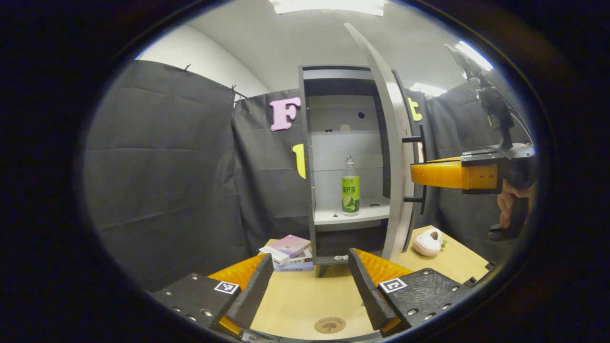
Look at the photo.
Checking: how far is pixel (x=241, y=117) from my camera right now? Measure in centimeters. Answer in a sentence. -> I'd say 122.1 centimetres.
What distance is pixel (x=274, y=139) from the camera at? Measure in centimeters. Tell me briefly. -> 118.8 centimetres or so.
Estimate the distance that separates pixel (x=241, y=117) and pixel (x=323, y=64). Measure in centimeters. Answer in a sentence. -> They're about 101.0 centimetres apart.
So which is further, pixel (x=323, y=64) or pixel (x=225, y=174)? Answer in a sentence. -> I think pixel (x=225, y=174).
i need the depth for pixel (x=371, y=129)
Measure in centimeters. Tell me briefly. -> Maybe 74.3 centimetres.
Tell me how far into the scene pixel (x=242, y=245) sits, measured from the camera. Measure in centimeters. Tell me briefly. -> Approximately 109.4 centimetres.
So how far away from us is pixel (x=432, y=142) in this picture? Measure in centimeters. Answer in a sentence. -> I'd estimate 98.6 centimetres.
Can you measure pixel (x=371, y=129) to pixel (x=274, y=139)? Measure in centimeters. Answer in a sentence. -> My estimate is 75.4 centimetres.
